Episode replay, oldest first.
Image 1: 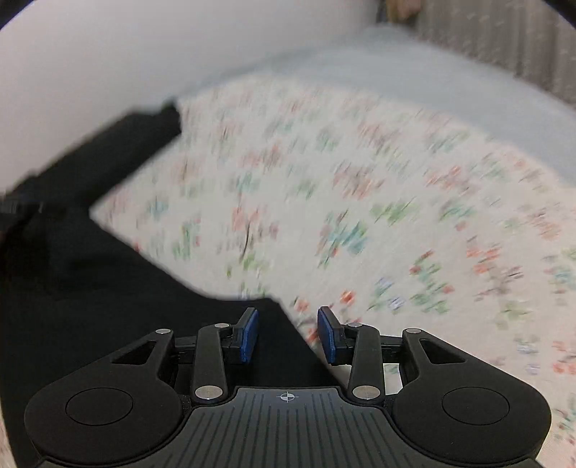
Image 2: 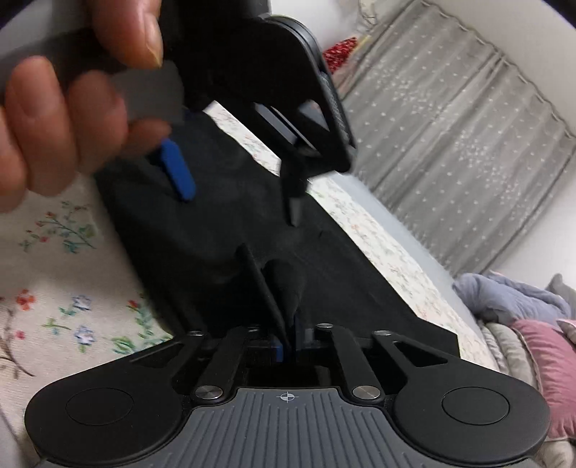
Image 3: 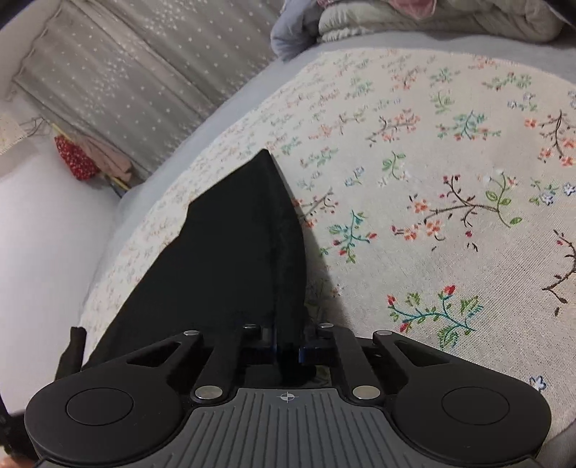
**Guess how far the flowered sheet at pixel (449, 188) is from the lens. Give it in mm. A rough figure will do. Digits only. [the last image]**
129

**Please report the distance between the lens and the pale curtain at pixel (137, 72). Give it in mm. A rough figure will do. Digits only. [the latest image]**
1607

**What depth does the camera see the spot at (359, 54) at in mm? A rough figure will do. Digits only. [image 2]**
1938

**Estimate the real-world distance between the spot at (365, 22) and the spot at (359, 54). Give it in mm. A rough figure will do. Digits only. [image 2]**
420

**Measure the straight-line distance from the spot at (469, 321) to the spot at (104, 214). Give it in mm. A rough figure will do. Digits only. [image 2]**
995

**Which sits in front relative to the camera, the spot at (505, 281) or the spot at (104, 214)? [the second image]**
spot at (104, 214)

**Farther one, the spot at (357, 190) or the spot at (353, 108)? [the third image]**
spot at (353, 108)

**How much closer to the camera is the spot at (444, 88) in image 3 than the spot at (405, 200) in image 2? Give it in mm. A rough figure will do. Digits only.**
2008

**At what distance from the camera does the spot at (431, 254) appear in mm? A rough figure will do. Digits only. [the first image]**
199

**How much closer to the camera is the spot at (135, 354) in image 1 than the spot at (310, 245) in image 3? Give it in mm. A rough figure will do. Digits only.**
102

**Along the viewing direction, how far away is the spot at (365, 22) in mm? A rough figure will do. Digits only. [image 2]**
1849

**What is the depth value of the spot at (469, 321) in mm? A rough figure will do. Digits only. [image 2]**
759

